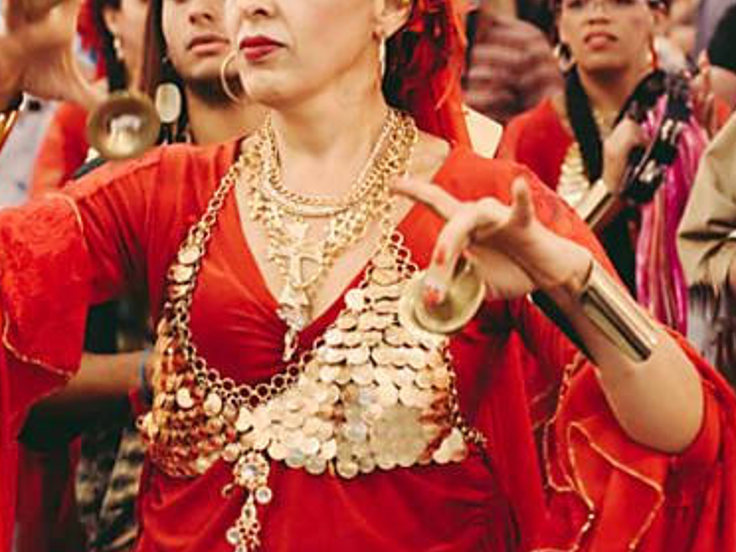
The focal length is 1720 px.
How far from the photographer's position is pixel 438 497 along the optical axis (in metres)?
1.91

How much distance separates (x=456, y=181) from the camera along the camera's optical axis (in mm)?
1969

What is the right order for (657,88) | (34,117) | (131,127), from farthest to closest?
(34,117)
(657,88)
(131,127)

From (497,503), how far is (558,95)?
2019 mm

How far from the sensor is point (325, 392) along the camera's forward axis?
6.18ft

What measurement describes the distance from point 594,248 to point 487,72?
3141mm

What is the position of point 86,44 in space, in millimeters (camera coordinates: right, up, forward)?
(-634, 520, 3842)

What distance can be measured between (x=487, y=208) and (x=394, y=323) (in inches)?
13.4

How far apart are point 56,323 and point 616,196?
1.64m

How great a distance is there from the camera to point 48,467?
3.63 metres

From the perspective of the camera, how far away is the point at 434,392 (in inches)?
74.6

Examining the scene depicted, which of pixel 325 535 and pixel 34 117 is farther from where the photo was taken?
pixel 34 117

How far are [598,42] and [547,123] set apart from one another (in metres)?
0.21

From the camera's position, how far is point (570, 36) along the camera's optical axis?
3.81 m

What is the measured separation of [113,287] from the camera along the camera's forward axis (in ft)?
6.65

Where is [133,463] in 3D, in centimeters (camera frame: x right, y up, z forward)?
(-37, -29, 272)

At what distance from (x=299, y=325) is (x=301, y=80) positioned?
10.7 inches

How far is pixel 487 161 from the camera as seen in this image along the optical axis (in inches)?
79.6

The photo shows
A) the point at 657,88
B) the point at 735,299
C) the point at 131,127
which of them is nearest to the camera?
the point at 131,127

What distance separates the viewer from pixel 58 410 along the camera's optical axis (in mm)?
2808

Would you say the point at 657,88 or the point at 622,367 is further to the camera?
the point at 657,88

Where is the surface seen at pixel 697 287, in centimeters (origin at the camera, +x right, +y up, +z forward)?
(56, -2, 295)

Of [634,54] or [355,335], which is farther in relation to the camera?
[634,54]
